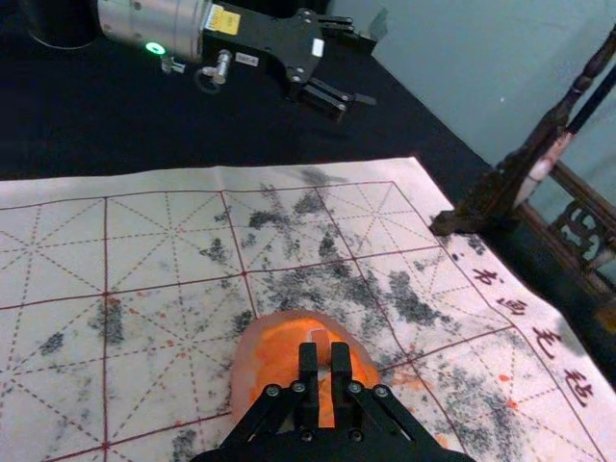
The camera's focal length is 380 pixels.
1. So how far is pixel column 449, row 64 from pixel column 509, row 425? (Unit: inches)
It comes to 19.3 inches.
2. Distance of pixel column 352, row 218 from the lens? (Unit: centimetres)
That's 37.3 centimetres.
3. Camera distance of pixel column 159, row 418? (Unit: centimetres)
It's roughly 21.5 centimetres from the lens.
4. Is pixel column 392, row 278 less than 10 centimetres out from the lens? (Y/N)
N
